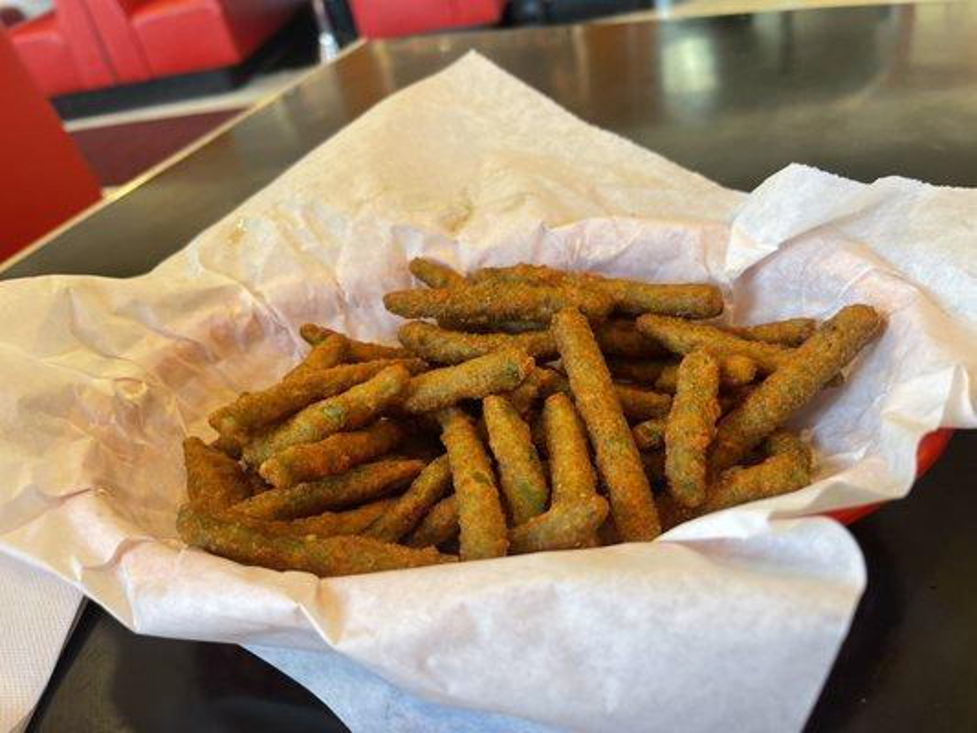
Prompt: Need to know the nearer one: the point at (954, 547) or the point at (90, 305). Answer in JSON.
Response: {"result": "point at (954, 547)"}

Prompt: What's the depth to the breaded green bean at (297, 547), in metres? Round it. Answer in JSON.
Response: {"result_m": 0.42}

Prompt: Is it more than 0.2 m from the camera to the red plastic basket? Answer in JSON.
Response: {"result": true}

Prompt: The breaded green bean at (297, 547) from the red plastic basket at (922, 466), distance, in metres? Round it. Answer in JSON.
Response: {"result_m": 0.20}

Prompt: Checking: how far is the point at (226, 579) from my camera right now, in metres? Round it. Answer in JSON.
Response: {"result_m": 0.39}

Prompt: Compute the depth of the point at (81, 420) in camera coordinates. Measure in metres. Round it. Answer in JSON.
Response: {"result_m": 0.50}

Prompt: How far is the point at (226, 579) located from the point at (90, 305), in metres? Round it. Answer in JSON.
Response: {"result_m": 0.19}

